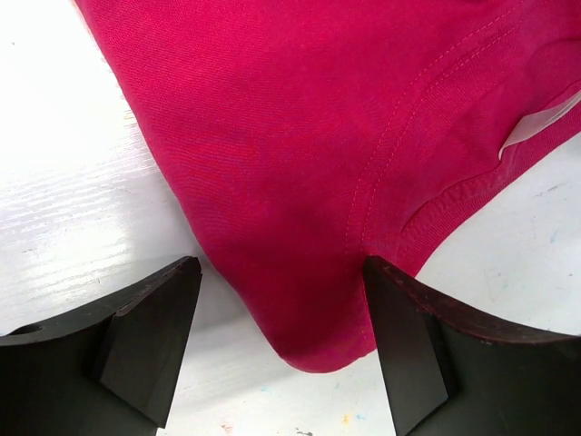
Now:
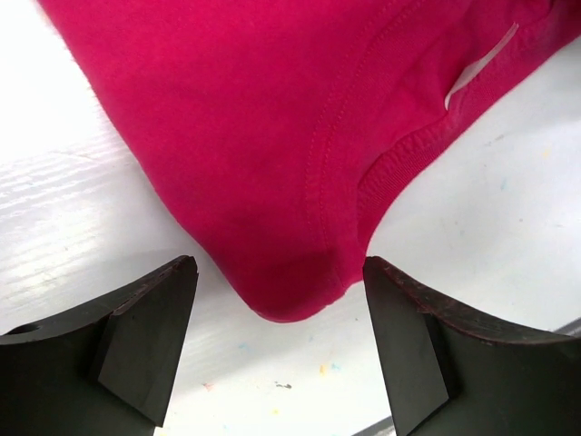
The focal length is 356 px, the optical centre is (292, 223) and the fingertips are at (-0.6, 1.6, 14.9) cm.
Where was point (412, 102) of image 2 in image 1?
[463, 150]
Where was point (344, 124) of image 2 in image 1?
[391, 172]
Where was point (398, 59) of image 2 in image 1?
[453, 106]
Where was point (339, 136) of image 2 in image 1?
[384, 183]
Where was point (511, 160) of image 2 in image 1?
[564, 211]
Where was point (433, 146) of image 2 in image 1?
[481, 195]
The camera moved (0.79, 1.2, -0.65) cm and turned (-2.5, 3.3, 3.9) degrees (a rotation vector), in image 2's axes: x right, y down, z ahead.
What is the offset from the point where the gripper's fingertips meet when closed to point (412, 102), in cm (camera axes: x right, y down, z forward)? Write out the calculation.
In image 1: (463, 150)
Lens distortion: small
Corrected for the turn = (463, 150) rotated by (2.5, -3.3, -3.9) degrees = (434, 125)
Parallax in y = 125 - 102 = 23 px
Pixels from centre = 125 - 223 = -98 px
Depth = (focal length * move down - pixels from centre * move ahead) / parallax = (356 * 1.2 - (-98) * (-0.65)) / 23 = (427.2 - 63.7) / 23 = 363.5 / 23 = 15.8 cm
Right of the camera = (x - centre x) * depth / focal length = (412 - 292) * 15.8 / 356 = 5.3 cm
Down from the camera = (y - centre y) * depth / focal length = (102 - 223) * 15.8 / 356 = -5.4 cm
Offset = (right, down, depth) - fingertips = (5.3, -5.4, 15.8) - (-0.6, 1.6, 14.9) = (5.9, -7.0, 0.9) cm
Between the fingers? no
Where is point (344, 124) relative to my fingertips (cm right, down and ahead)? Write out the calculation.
In image 1: (391, 172)
Lens distortion: small
Corrected for the turn = (391, 172) rotated by (2.5, -3.3, -3.9) degrees = (366, 151)
Parallax in y = 151 - 124 = 27 px
Pixels from centre = 151 - 223 = -72 px
Depth = (focal length * move down - pixels from centre * move ahead) / parallax = (356 * 1.2 - (-72) * (-0.65)) / 27 = (427.2 - 46.8) / 27 = 380.4 / 27 = 14.1 cm
Right of the camera = (x - centre x) * depth / focal length = (344 - 292) * 14.1 / 356 = 2.1 cm
Down from the camera = (y - centre y) * depth / focal length = (124 - 223) * 14.1 / 356 = -3.9 cm
Offset = (right, down, depth) - fingertips = (2.1, -3.9, 14.1) - (-0.6, 1.6, 14.9) = (2.7, -5.5, -0.8) cm
Between the fingers? no
